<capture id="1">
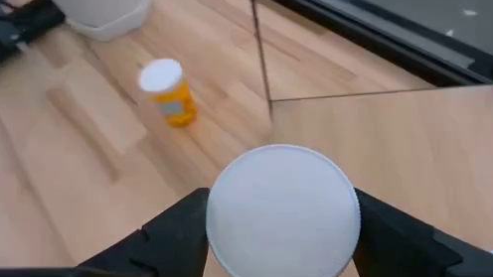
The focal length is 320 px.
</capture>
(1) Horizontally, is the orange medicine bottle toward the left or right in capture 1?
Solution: Left
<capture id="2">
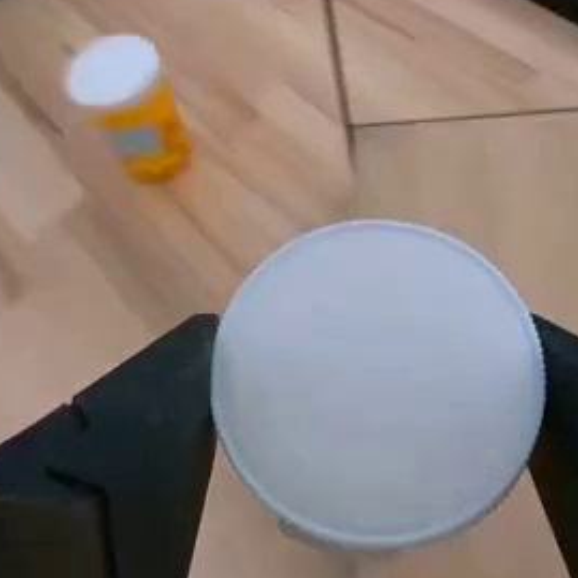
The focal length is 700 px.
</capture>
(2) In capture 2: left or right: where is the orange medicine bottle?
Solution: Left
